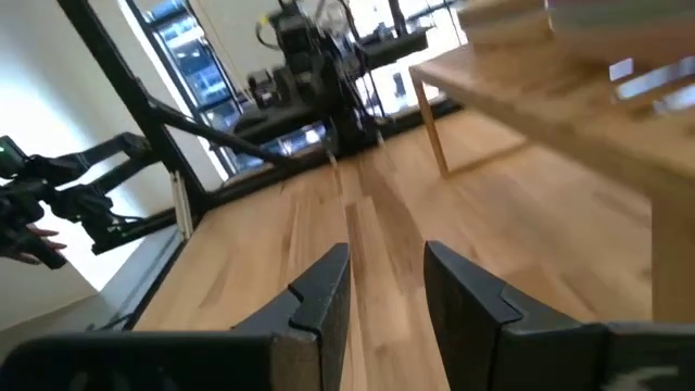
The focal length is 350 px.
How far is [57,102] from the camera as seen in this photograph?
3001mm

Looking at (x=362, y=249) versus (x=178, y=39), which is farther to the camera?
(x=178, y=39)

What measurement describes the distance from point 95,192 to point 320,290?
2.907 ft

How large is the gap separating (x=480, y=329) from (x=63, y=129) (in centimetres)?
391.9

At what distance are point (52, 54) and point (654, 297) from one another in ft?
13.690

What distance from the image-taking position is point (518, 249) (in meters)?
0.340

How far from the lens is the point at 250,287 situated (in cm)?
45.6

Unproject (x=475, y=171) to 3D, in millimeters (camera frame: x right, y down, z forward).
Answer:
(173, -36, 502)

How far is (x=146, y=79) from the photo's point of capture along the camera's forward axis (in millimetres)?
3416

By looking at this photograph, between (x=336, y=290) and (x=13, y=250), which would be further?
(x=13, y=250)

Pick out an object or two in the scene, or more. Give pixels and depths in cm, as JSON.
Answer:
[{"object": "shelf", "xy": [565, 99], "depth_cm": 18.4}]

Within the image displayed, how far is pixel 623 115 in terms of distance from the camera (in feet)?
0.489

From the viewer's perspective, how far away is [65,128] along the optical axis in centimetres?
302.6

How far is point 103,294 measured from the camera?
268.3 cm

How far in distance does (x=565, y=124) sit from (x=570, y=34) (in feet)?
0.183

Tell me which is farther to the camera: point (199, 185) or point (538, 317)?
point (199, 185)

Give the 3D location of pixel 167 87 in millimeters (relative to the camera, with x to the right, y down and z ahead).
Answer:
(-1870, -1094, 3515)

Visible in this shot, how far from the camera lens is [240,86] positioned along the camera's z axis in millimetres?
3339
